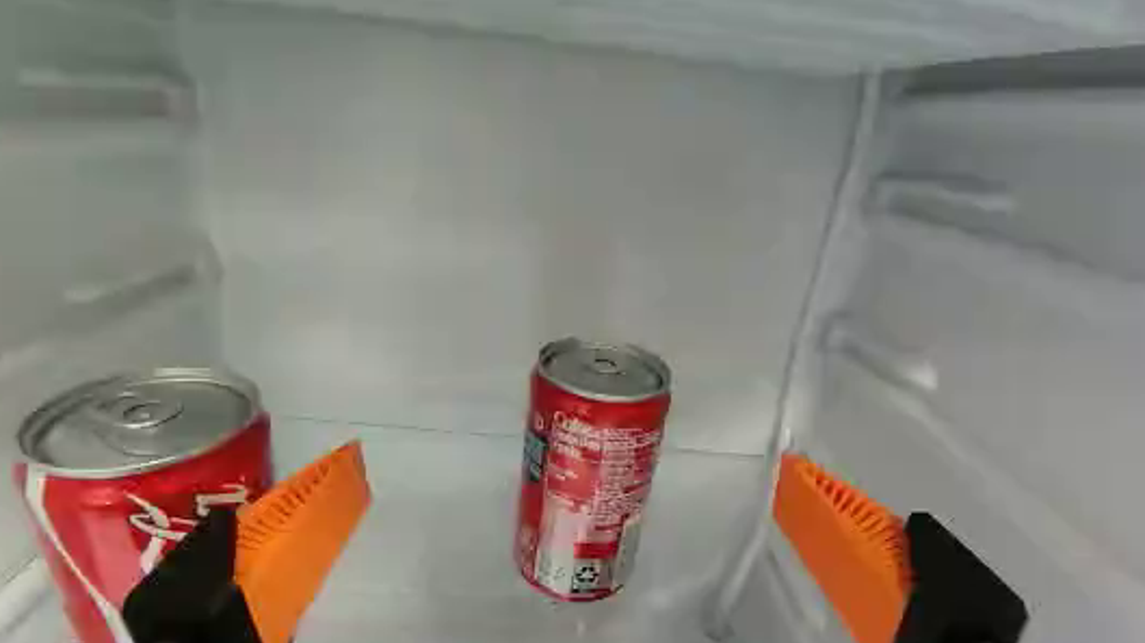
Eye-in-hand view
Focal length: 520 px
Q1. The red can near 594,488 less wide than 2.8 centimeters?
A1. nope

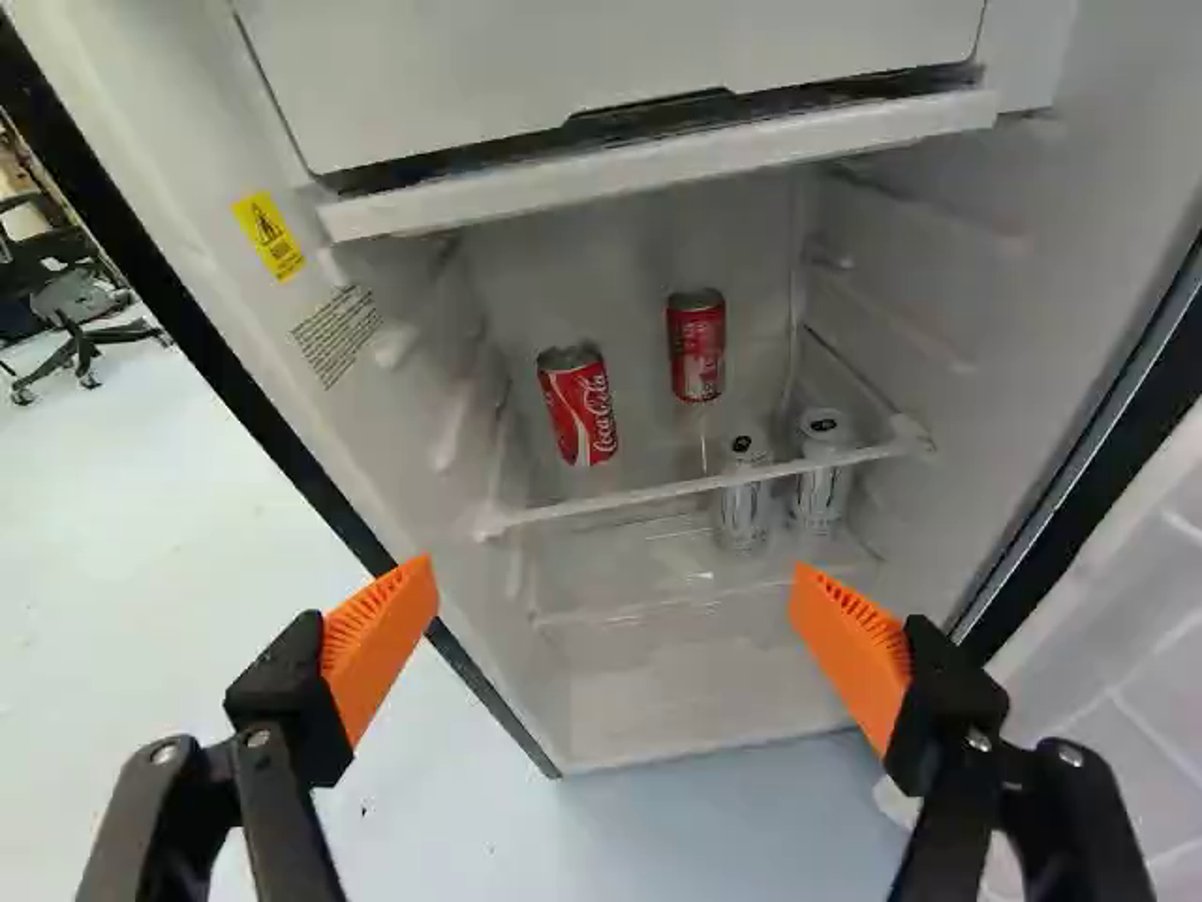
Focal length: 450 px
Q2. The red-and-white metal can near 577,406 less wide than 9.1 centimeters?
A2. yep

